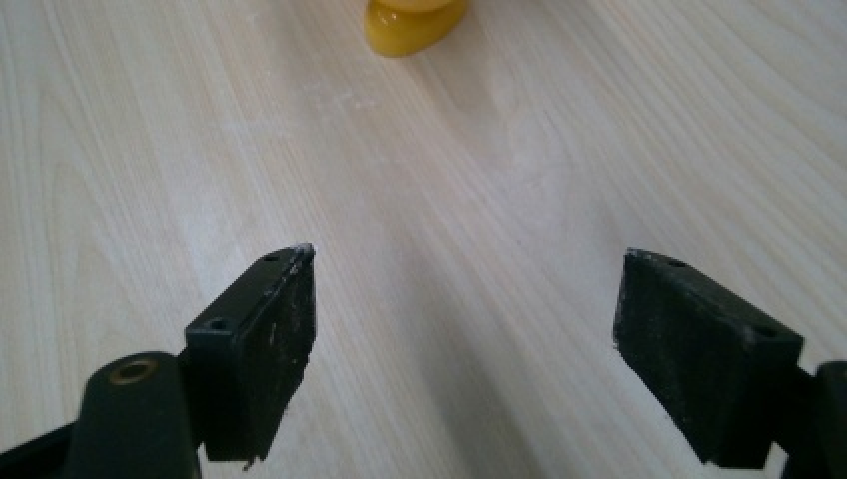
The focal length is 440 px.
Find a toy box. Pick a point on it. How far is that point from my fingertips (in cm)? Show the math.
Where the fingertips would meet: pixel (457, 264), depth ≈ 11.2 cm
Toy box: pixel (412, 24), depth ≈ 17.6 cm
Forward = object depth - fingertip depth = 17.6 - 11.2 = 6.4 cm
Right of the fingertips ≈ -1.3 cm
Down from the fingertips ≈ -9.4 cm
Straight-line distance = √(forward² + right² + down²) = √(6.4² + (-1.3)² + (-9.4)²) = 11.4 cm
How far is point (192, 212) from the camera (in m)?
0.176
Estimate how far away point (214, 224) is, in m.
0.174
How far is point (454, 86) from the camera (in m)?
0.188
